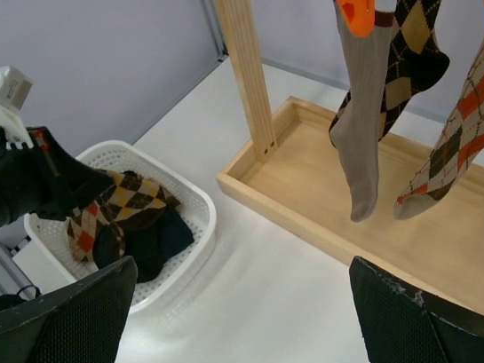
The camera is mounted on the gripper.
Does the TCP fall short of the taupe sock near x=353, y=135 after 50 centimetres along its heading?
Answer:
no
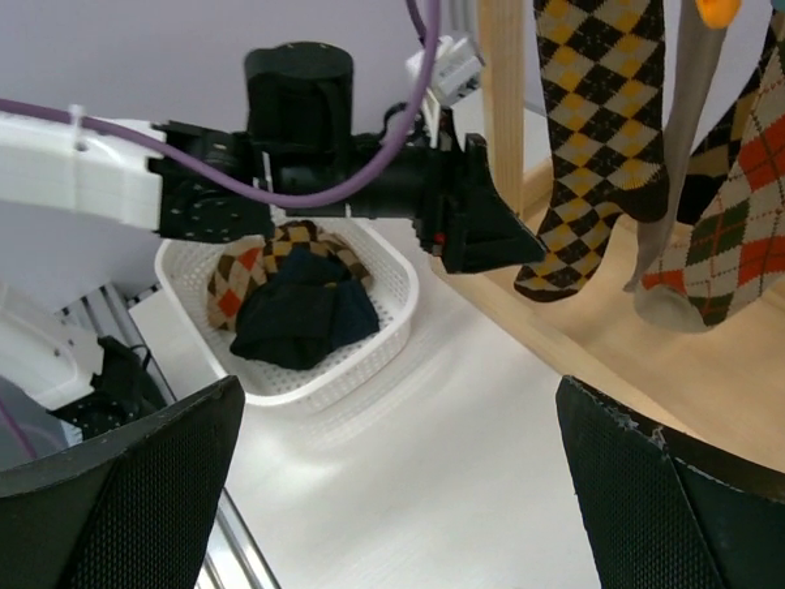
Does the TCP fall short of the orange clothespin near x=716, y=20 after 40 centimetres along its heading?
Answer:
no
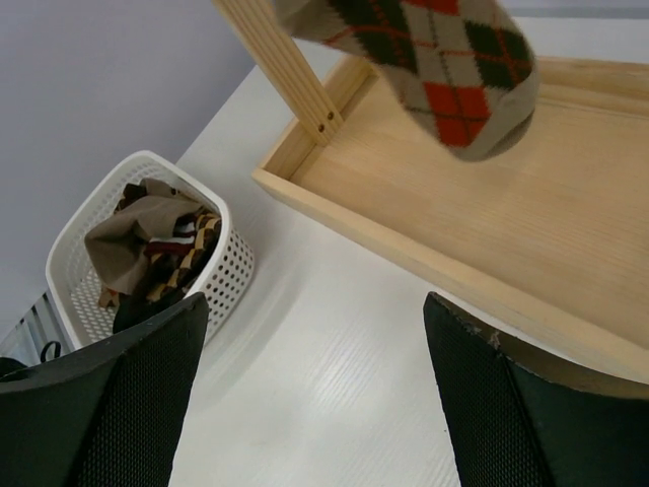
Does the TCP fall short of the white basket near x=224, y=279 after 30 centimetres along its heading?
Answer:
no
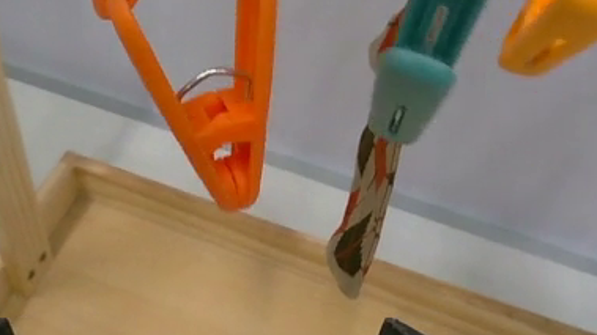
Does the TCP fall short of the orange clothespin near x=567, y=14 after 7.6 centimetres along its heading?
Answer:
no
